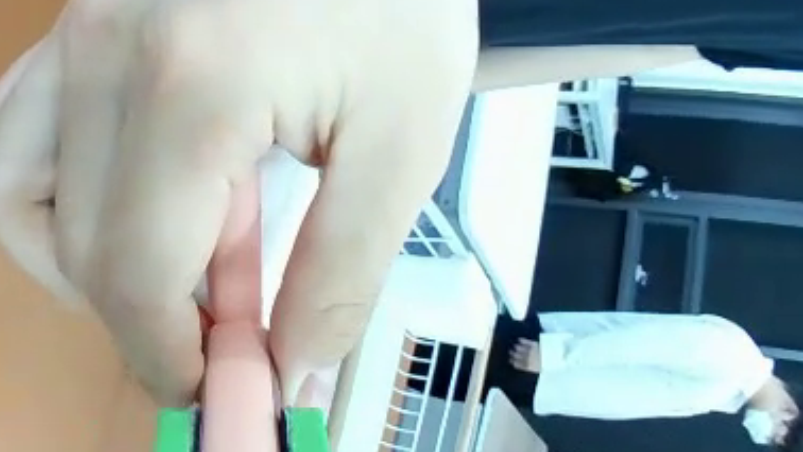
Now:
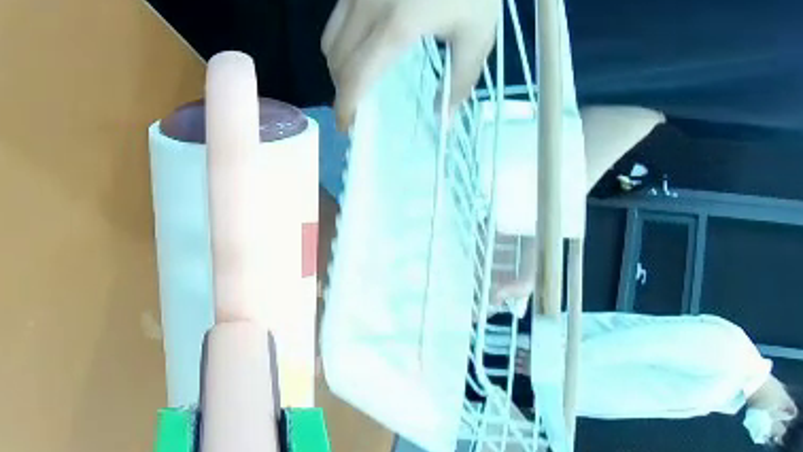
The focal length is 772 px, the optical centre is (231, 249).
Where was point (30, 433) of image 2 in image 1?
[30, 434]
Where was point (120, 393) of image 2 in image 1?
[119, 394]
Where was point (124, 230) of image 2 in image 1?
hidden
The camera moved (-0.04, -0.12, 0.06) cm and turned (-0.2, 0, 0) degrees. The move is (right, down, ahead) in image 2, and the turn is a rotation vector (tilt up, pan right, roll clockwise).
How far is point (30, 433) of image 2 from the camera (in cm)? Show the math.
Match in image 1: (30, 434)
Lens distortion: too large to triangulate
Depth by eye ≈ 49.1 cm
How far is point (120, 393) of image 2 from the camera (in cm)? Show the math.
Match in image 1: (119, 394)
Lens distortion: small
With the camera's turn undone = (119, 394) rotated by (0.2, 0, 0) degrees = (119, 391)
Disparity in y = 391 − 393 = -2 px, too small to triangulate
Depth by eye ≈ 56.5 cm
